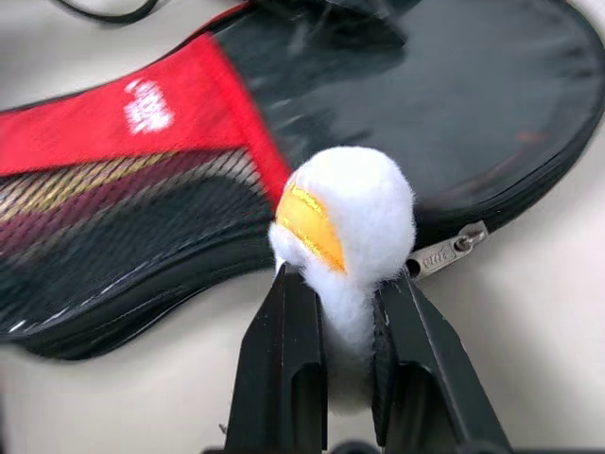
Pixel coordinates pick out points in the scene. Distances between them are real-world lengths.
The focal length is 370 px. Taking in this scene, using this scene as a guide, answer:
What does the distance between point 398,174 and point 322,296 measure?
3.0 cm

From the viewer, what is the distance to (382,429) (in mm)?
67

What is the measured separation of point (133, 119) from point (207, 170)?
0.042 meters

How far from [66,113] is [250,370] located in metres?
0.143

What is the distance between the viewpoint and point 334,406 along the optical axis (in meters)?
0.075

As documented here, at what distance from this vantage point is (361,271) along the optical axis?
71 mm

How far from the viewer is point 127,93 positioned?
0.152 metres

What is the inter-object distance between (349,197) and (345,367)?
0.033 metres

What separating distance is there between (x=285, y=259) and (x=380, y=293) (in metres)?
0.023

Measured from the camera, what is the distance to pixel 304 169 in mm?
80

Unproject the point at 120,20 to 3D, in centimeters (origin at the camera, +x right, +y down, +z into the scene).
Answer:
(-11.6, -13.4, 24.1)

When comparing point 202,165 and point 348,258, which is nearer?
point 348,258

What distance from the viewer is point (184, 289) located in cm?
12.6

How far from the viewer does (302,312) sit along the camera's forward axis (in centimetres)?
6.7

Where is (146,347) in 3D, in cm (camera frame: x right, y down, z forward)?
(-5.3, 4.2, 13.0)

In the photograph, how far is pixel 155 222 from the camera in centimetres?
12.7

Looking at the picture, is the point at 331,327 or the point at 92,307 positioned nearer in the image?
the point at 331,327

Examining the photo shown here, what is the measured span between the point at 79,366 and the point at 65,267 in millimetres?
36

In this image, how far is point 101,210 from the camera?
13.0 centimetres

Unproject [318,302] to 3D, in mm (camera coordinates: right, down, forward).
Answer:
(4, 14, 70)

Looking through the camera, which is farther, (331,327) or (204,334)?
(204,334)
